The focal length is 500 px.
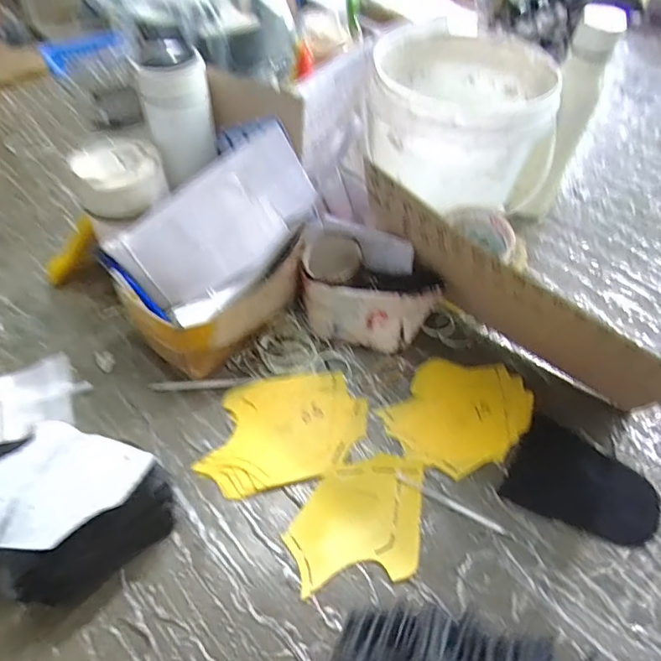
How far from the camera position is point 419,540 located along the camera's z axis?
42.2 centimetres

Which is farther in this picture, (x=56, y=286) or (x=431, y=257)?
(x=56, y=286)

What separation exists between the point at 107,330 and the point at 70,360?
5.3 cm

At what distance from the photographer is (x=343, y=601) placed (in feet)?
1.289

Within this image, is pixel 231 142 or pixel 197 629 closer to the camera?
pixel 197 629

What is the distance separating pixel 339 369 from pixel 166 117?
302 mm

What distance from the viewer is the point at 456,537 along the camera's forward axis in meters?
0.425

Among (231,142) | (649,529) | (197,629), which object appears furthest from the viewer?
(231,142)

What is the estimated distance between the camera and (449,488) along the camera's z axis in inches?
17.75

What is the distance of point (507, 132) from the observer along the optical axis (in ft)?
1.643

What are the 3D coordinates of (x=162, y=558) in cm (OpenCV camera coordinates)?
(-13.7, 18.6, 40.6)

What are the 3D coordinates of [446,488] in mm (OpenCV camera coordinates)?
(105, 143, 451)

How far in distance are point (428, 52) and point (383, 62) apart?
7.1cm

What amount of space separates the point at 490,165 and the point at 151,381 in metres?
0.426

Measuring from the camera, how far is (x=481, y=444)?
47.4 centimetres

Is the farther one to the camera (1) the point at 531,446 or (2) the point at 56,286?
(2) the point at 56,286

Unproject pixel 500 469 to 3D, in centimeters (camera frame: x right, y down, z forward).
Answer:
(15.8, 12.9, 46.4)

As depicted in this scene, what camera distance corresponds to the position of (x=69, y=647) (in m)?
0.365

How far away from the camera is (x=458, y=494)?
44.8 centimetres

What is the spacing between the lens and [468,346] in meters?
0.558

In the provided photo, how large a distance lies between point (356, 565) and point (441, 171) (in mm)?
413

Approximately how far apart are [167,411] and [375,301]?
235 mm

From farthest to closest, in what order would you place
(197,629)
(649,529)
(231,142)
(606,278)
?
(606,278) → (231,142) → (649,529) → (197,629)
